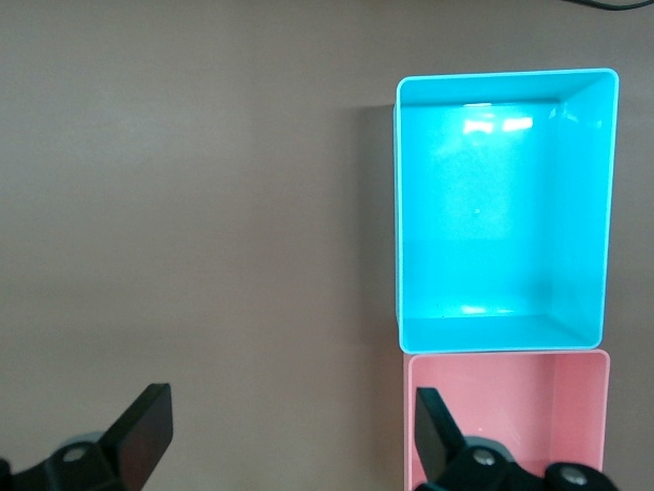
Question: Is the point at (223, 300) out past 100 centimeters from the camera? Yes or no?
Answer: No.

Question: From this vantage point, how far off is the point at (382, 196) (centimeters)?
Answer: About 56.8 centimeters.

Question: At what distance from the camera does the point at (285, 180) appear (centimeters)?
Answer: About 56.9 centimeters.

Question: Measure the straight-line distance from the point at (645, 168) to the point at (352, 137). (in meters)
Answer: About 0.395 meters.

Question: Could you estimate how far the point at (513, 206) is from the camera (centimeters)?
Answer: About 56.3 centimeters.

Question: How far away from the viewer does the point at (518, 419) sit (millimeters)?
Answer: About 606 millimeters.

